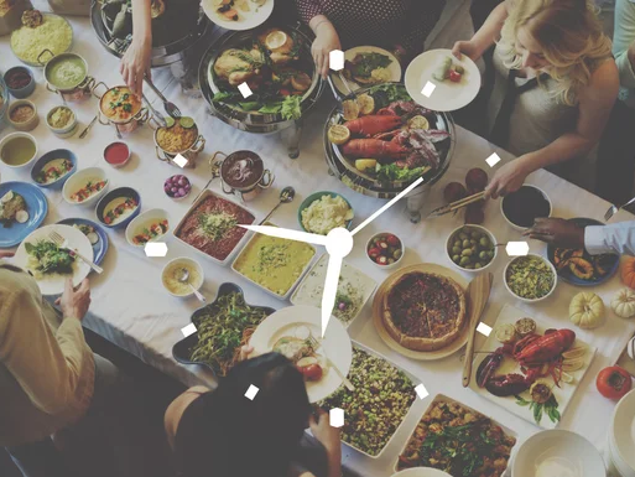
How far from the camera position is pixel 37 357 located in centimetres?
211

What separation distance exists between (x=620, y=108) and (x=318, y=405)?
212 cm

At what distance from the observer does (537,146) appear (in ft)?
10.3

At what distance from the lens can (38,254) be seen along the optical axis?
285 centimetres

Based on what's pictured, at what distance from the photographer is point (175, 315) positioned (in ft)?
9.17

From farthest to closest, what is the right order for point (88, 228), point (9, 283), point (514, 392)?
point (88, 228) > point (514, 392) > point (9, 283)

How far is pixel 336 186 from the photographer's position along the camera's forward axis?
304cm

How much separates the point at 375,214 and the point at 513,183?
608mm

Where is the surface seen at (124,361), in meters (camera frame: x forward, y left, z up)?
(3.56, 1.03, -0.65)

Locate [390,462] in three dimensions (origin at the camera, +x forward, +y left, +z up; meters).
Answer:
(2.45, -0.27, -0.83)

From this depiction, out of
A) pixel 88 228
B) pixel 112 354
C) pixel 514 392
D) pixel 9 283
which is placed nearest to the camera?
pixel 9 283

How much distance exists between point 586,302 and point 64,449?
95.3 inches

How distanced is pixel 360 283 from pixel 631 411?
1105 mm

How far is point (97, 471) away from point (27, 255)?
1.10 metres

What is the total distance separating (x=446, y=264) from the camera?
2829 millimetres

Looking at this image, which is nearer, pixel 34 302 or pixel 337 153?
pixel 34 302

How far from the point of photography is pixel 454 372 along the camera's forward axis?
260 cm

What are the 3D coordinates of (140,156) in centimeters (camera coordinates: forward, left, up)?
(316, 84, 39)

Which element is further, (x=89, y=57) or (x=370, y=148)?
(x=89, y=57)

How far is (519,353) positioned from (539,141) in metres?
1.10

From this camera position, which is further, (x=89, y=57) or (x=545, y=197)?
(x=89, y=57)

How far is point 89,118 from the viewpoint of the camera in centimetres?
329

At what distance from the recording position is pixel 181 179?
304cm
